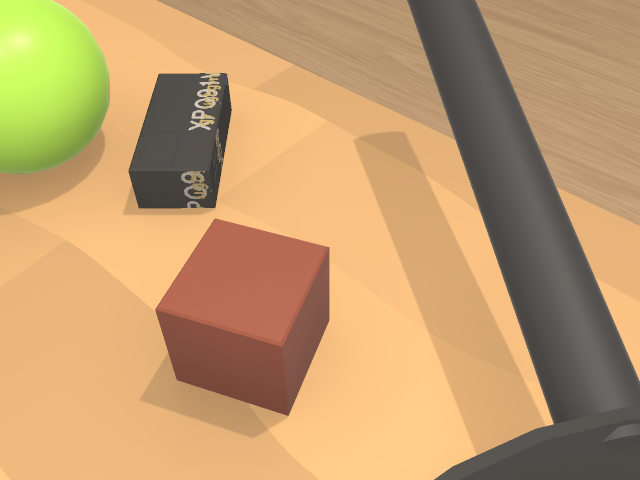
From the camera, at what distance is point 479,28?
21.9cm

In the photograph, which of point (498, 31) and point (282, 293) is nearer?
point (282, 293)

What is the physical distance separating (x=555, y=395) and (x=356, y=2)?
6.852 ft

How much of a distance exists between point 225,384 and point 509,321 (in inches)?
3.72

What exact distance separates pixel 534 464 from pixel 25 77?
7.87 inches

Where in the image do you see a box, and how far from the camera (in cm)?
(182,142), 25.5 cm

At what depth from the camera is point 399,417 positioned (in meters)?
0.198

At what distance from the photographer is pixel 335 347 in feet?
0.704

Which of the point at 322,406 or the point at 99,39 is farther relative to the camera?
the point at 99,39

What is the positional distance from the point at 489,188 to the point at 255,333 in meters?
0.076

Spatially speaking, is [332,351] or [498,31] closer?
[332,351]

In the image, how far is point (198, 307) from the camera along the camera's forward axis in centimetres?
18.0

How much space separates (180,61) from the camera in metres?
0.332

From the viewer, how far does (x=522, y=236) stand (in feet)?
0.578

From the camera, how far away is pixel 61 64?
239 mm

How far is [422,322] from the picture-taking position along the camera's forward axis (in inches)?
8.70

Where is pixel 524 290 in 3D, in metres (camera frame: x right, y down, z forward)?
(0.052, 0.013, 0.172)

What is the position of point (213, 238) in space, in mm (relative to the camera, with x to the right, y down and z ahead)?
(-31, 0, 197)
